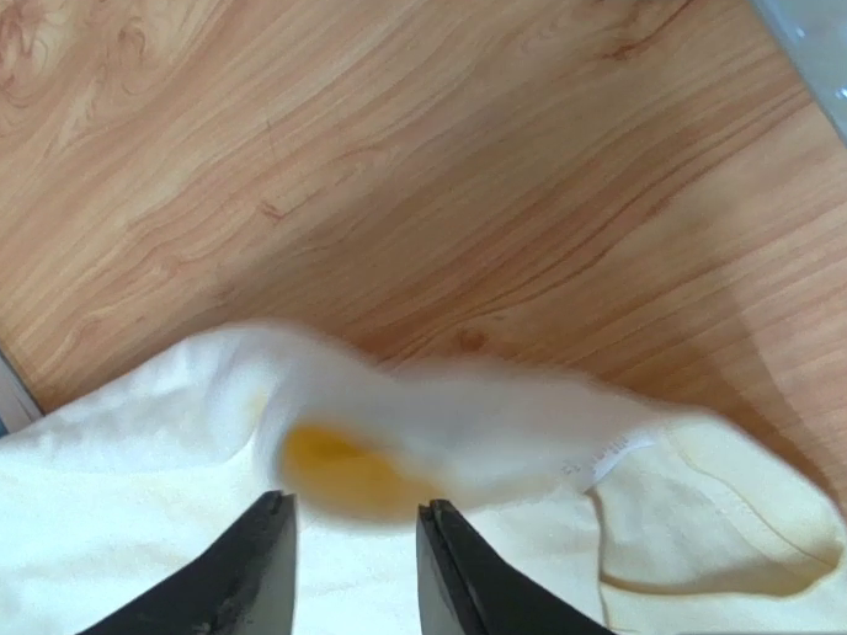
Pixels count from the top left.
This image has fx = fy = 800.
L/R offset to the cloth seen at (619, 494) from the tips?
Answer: Close to 89 mm right.
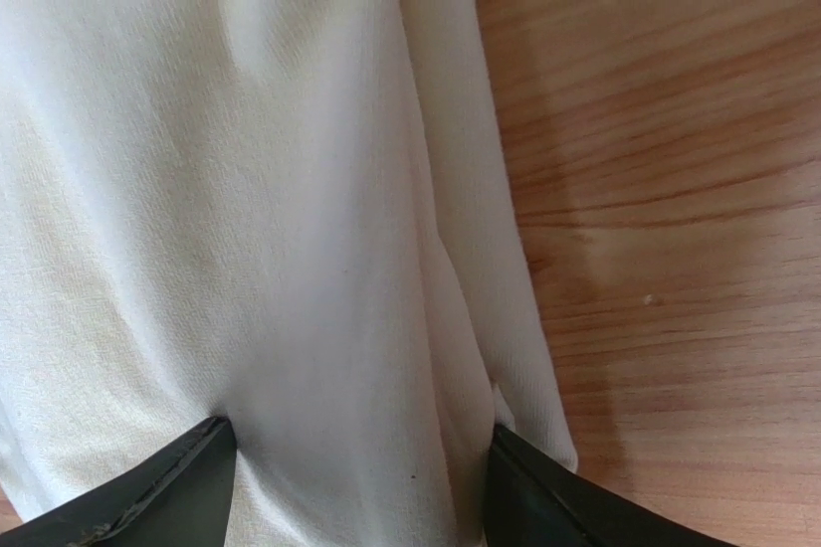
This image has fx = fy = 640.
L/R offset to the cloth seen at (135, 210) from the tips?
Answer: Close to 45 mm left.
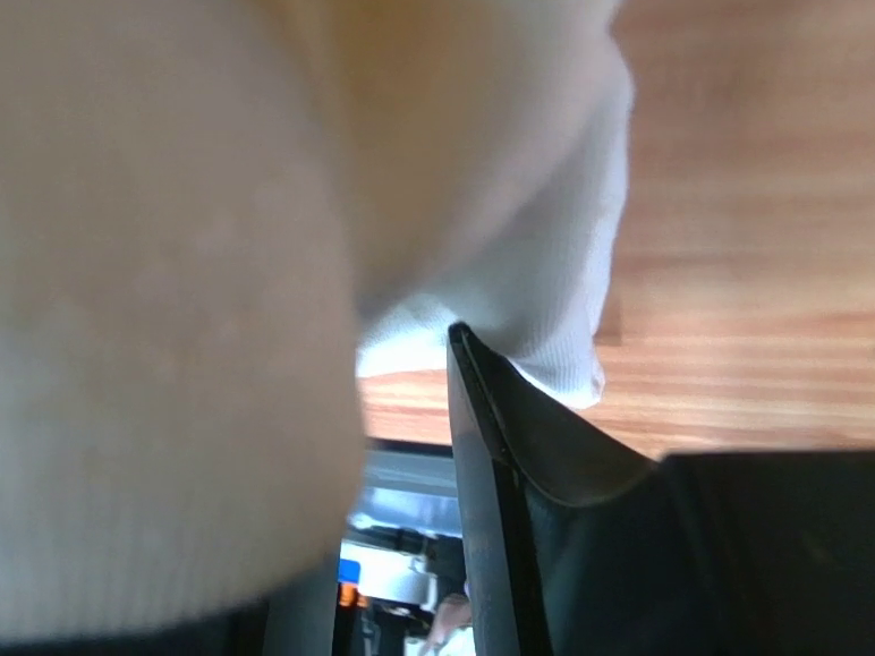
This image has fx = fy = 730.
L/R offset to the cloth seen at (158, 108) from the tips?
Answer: Close to 21 mm left.
